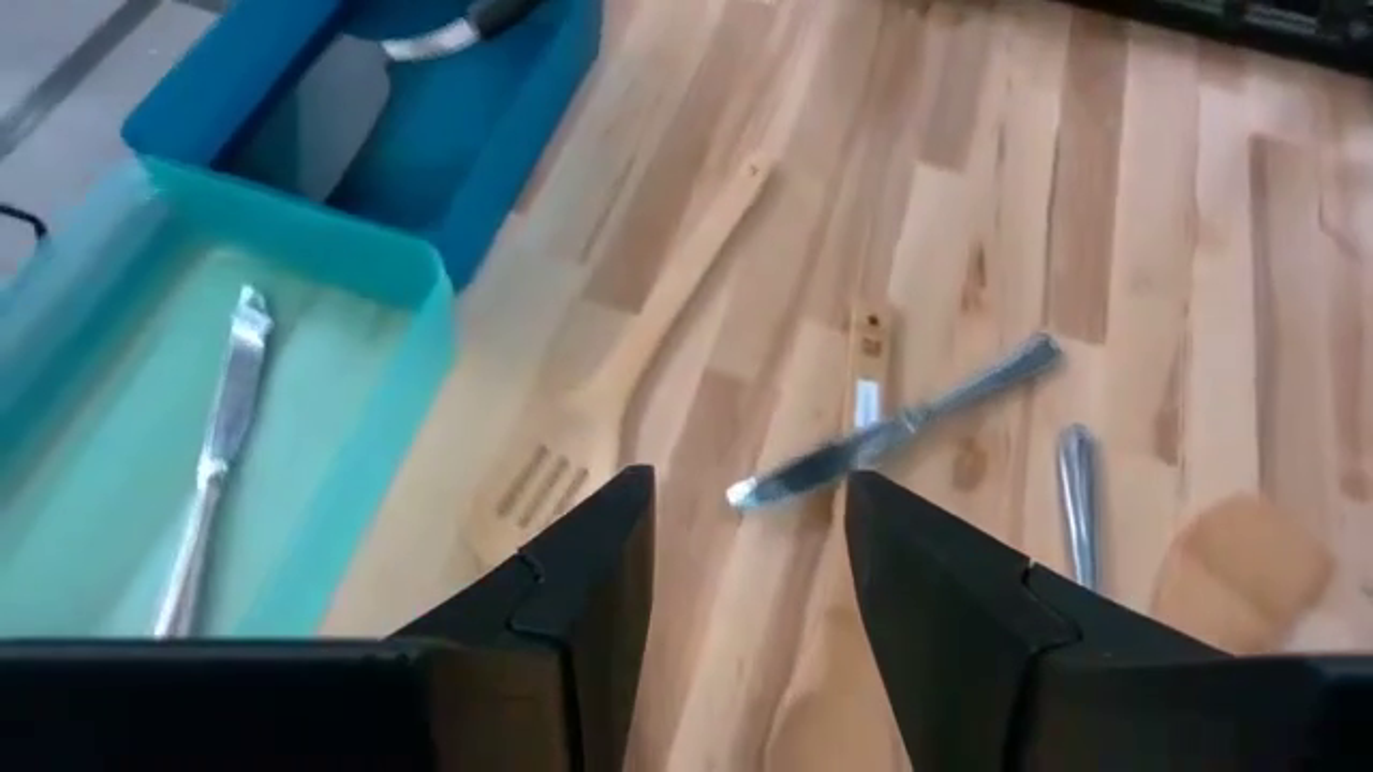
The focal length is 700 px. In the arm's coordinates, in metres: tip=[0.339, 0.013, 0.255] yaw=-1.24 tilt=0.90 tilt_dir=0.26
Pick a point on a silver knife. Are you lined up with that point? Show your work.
Silver knife: at (893, 427)
Spot straight below the gripper: (672, 712)
Gap right in the picture ≈ 0.116 m
Gap up in the picture ≈ 0.139 m
Picture right, in the arm's axes = (cos(yaw), sin(yaw)) = (cos(-1.24), sin(-1.24)) = (0.325, -0.946)
Picture up, in the arm's axes = (-sin(yaw), cos(yaw)) = (0.946, 0.325)
Move = gap right × picture right + gap up × picture up = 0.116 × (0.325, -0.946) + 0.139 × (0.946, 0.325) = (0.169, -0.065) m
Target = tip + move = (0.339, 0.013) + (0.169, -0.065) = (0.508, -0.052) m
Length of the move = √(0.169² + (-0.065)²) = 0.181 m
Lined up (within 0.02 m)? 0.181 ≥ 0.02, so no
